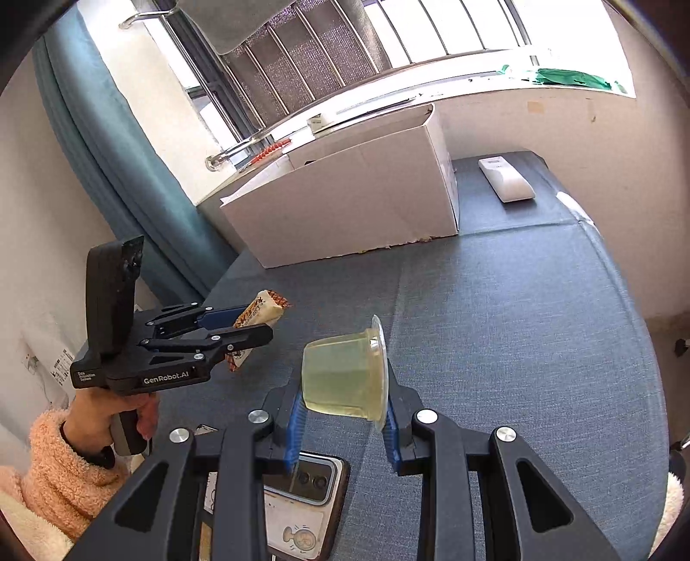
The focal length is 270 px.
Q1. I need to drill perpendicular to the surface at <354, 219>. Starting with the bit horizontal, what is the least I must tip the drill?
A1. approx. 0°

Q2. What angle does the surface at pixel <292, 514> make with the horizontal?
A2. approx. 3°

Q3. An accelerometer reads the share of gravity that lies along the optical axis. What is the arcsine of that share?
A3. approx. 35°

